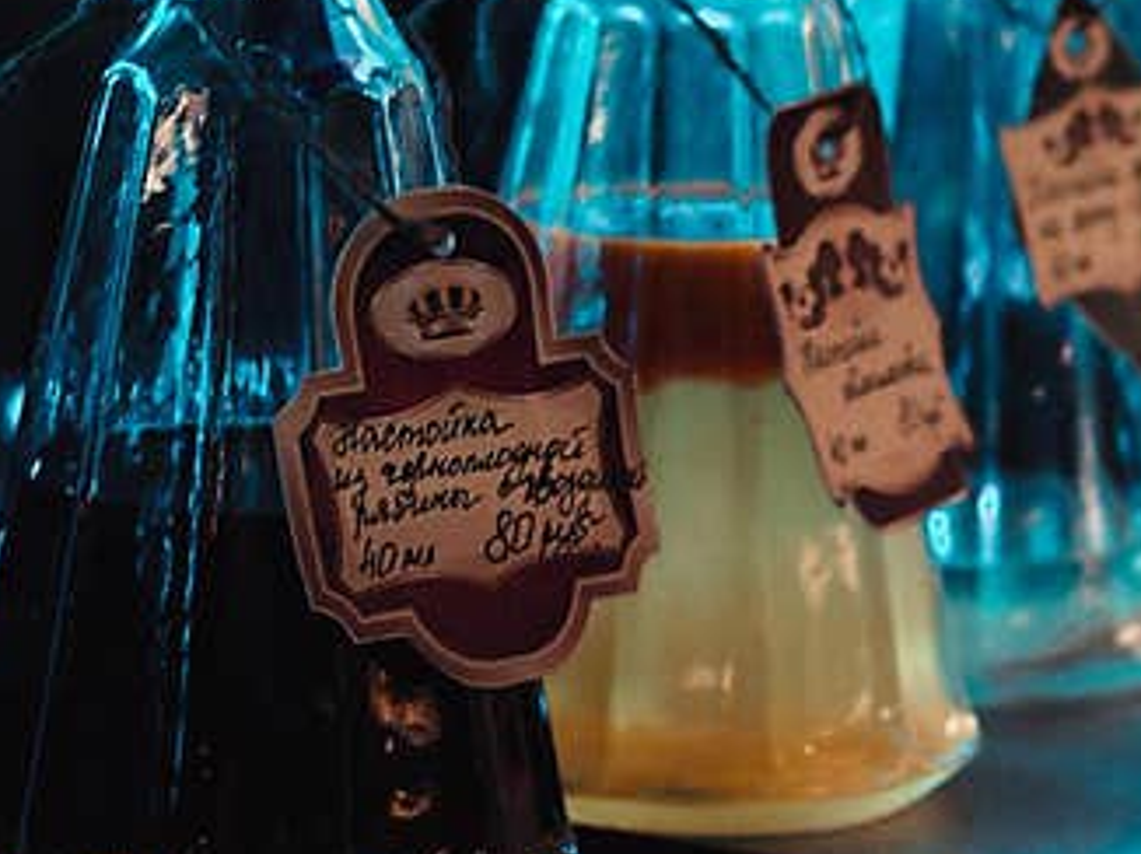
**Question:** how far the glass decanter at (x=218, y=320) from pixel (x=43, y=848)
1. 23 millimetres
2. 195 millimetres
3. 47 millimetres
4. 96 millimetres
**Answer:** 4. 96 millimetres

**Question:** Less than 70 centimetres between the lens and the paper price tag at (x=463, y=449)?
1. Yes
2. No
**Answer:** 2. No

